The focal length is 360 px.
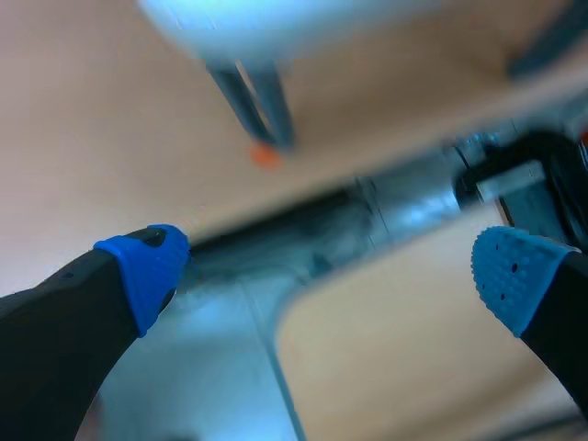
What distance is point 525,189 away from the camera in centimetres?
32.7

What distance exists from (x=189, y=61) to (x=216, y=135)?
8.2 cm

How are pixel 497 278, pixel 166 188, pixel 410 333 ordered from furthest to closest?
pixel 166 188 > pixel 410 333 > pixel 497 278

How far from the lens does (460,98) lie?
32.9cm

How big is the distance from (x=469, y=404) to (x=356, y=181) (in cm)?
22.2

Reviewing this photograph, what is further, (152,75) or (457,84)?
(152,75)

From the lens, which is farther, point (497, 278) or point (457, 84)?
point (457, 84)

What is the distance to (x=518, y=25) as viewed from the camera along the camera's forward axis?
1.076 feet

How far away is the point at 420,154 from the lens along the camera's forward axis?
1.111ft

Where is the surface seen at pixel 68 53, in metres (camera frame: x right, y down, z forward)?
(-0.236, -0.180, 0.369)

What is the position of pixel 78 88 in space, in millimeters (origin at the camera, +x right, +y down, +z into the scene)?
(-223, -142, 366)

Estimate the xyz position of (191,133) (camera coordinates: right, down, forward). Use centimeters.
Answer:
(-10.3, -9.2, 35.4)

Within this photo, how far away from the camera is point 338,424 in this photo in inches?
12.57

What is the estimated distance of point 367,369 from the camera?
32.1 cm

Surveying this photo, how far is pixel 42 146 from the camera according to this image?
36.4 cm

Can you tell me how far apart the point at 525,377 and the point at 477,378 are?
4.1 centimetres

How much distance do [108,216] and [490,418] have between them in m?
0.40

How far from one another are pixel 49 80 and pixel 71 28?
58mm

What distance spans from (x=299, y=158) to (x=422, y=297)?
6.67 inches

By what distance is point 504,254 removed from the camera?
9.3 cm

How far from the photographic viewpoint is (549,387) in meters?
0.31

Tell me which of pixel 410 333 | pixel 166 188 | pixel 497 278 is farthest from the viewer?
pixel 166 188

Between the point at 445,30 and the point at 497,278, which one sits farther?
the point at 445,30
